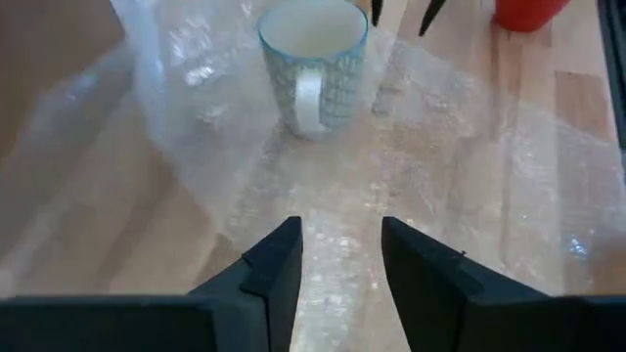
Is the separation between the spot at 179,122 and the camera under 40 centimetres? Yes
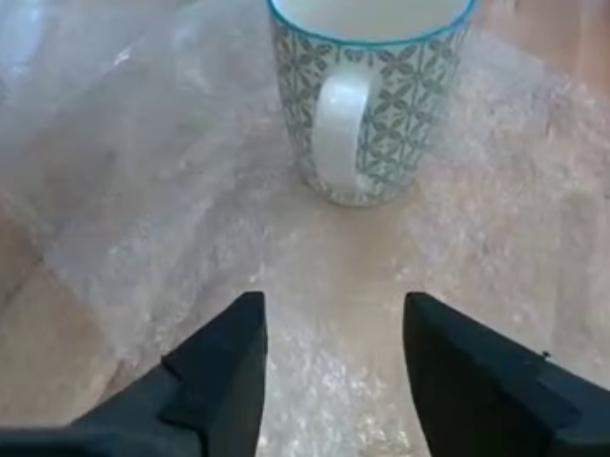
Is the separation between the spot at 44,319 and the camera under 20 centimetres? No
